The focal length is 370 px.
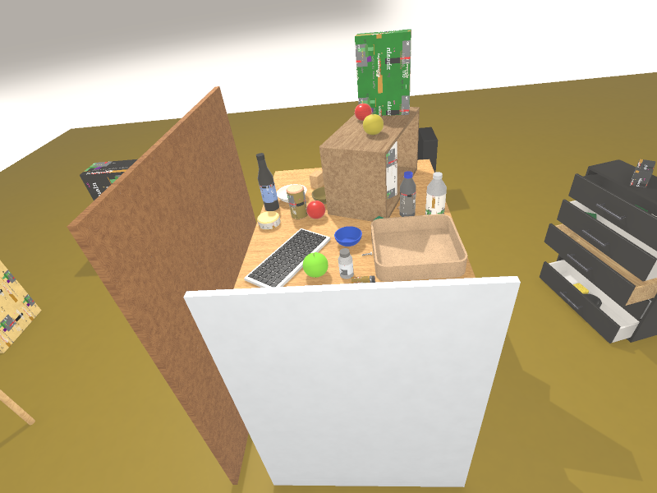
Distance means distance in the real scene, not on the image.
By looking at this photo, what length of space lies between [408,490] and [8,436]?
6.245 feet

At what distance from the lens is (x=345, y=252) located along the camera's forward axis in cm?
110.0

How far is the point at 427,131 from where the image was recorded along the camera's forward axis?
2.703m

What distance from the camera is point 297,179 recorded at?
67.38 inches

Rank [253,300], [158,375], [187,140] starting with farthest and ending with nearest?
[158,375] > [187,140] > [253,300]

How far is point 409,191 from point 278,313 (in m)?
0.672

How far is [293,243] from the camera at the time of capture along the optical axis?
1.290 metres

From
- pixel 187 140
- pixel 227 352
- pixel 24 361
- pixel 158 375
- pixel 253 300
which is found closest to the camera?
pixel 253 300

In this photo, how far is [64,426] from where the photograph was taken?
1832 mm

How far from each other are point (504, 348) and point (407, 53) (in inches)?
58.09

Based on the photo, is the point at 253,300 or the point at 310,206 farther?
the point at 310,206

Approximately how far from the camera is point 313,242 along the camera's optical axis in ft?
4.205

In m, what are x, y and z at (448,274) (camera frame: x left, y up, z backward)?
(-0.351, -0.080, -1.091)

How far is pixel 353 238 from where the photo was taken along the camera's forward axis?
4.256ft

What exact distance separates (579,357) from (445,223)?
3.860 ft

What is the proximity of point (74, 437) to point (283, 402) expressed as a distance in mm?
1329

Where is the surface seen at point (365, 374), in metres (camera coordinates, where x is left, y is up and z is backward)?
(-0.102, -0.349, -1.023)

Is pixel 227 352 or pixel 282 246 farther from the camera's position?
pixel 282 246

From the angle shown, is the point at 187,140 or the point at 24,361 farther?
the point at 24,361

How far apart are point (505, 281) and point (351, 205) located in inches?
26.79

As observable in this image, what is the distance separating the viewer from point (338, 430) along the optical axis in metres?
1.219

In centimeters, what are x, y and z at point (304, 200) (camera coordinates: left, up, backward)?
(9.1, 17.4, -140.3)

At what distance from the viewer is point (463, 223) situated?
9.202 ft
